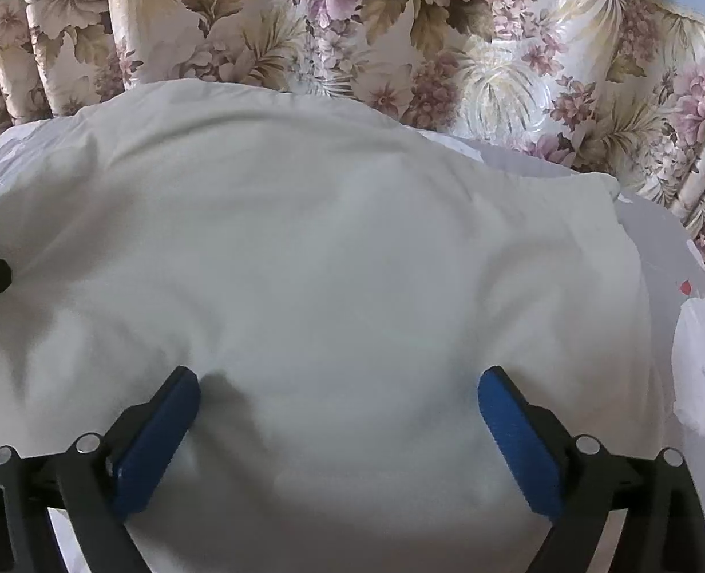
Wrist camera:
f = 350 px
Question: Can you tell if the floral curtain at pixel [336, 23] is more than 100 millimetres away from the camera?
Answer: yes

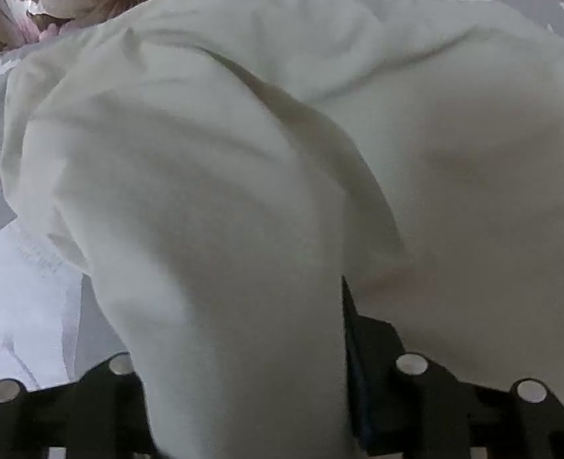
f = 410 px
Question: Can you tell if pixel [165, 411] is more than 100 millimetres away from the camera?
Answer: no

